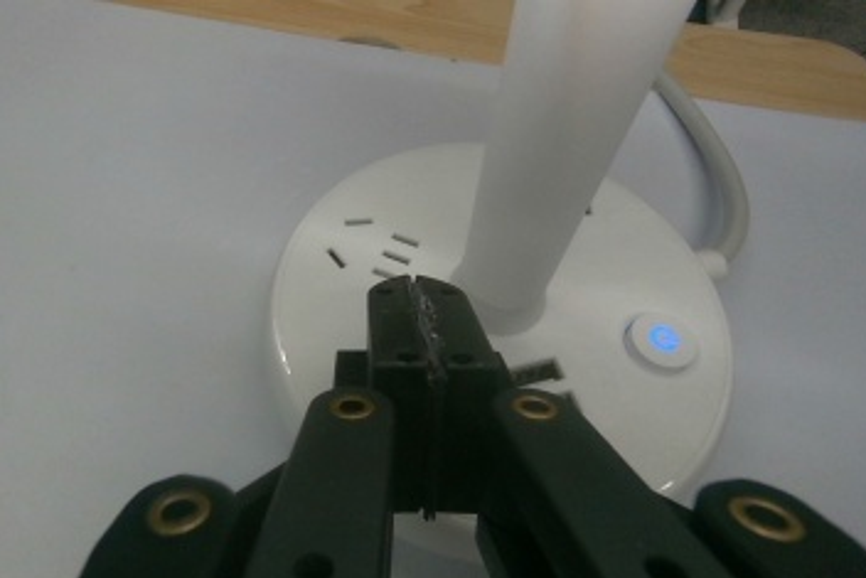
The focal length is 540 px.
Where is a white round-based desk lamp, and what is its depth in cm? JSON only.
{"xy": [498, 217], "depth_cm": 10.9}
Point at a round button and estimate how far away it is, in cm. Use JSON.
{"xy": [660, 338], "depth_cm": 13.1}
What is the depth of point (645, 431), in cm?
12.1
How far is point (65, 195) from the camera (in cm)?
19.9
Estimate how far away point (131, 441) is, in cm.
14.8
